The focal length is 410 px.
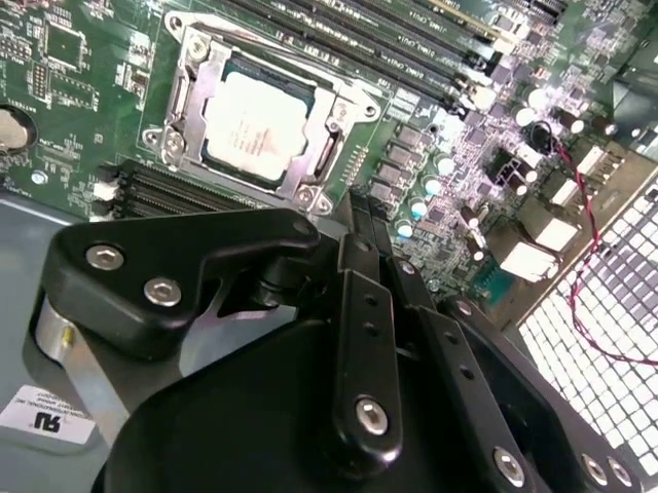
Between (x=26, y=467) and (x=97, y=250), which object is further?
(x=26, y=467)

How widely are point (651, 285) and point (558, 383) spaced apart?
5.6cm

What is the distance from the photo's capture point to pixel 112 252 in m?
0.07

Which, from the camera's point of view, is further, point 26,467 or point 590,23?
point 590,23

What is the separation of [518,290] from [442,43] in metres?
0.13

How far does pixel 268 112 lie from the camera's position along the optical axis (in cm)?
18.8

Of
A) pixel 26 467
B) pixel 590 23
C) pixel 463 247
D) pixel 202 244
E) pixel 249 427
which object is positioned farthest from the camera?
pixel 463 247

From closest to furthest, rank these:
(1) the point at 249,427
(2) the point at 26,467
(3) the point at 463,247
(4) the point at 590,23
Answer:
(1) the point at 249,427 < (2) the point at 26,467 < (4) the point at 590,23 < (3) the point at 463,247

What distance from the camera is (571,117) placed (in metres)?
0.19

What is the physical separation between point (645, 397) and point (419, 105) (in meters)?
0.15

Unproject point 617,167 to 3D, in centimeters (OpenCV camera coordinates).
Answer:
(13.4, -3.5, 18.7)

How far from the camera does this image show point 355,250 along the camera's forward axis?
0.12 meters

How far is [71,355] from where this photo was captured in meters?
0.07

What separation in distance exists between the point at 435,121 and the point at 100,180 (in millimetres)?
166

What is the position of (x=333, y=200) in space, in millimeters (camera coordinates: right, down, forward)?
(3, -24, 220)

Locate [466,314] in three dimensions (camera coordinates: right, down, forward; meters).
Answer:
(0.039, 0.020, 0.114)

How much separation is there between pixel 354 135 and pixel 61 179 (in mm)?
158

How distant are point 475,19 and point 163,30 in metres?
0.13

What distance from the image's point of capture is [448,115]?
0.19m

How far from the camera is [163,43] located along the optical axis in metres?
0.18

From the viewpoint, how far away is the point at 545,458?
82 mm

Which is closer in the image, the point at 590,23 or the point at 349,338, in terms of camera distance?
the point at 349,338

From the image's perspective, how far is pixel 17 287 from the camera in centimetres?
18.2
